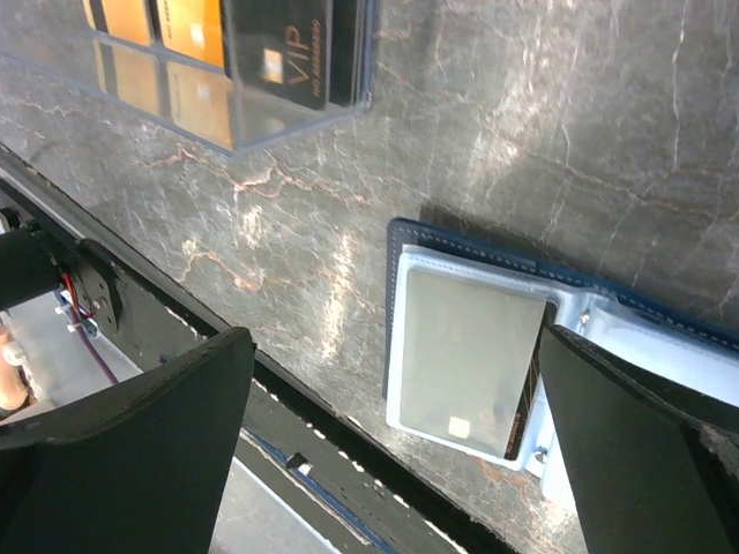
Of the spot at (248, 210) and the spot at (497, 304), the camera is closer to the spot at (497, 304).
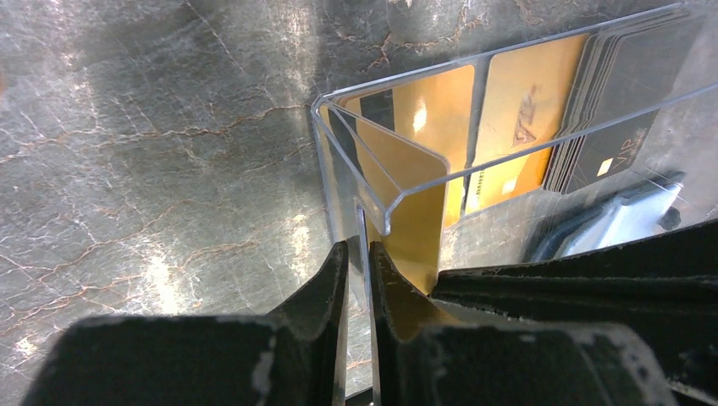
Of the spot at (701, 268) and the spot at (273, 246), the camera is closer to the spot at (701, 268).
